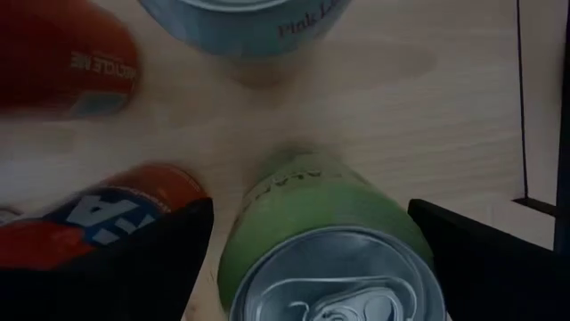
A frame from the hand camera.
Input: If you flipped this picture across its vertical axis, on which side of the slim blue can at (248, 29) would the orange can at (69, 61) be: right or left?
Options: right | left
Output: right
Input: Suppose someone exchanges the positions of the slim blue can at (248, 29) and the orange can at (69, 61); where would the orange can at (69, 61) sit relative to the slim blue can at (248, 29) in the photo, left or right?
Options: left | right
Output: right
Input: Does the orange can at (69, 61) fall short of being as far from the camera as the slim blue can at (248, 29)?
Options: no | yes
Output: no
